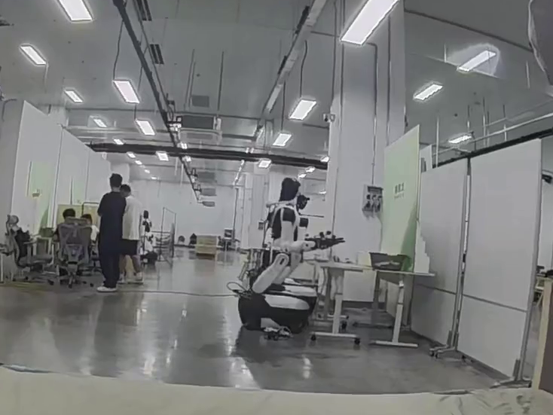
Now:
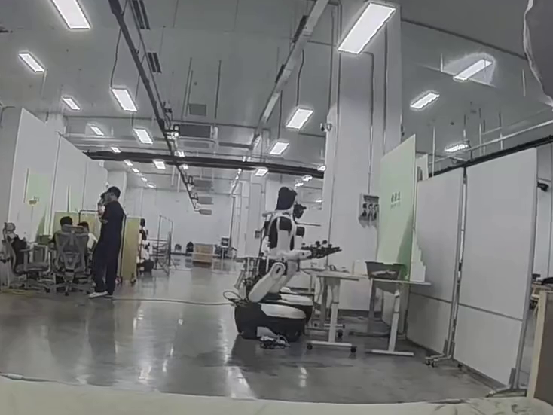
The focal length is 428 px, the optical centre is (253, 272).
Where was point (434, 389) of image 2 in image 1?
[438, 380]
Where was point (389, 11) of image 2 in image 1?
[392, 2]
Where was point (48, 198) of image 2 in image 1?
[51, 191]
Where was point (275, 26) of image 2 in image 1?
[277, 17]
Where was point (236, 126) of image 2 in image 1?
[239, 118]
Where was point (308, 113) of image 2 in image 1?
[311, 104]
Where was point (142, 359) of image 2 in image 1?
[146, 351]
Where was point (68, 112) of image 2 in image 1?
[70, 105]
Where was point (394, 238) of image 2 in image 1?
[398, 229]
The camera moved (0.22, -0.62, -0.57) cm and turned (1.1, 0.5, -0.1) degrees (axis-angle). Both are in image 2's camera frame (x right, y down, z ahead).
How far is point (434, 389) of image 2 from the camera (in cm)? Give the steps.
Same point in image 1: (438, 380)
Lens distortion: too large to triangulate
Depth ≈ 292.9 cm
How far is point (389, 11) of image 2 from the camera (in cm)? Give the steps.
Same point in image 1: (392, 2)
Lens distortion: too large to triangulate
Depth ≈ 370.0 cm
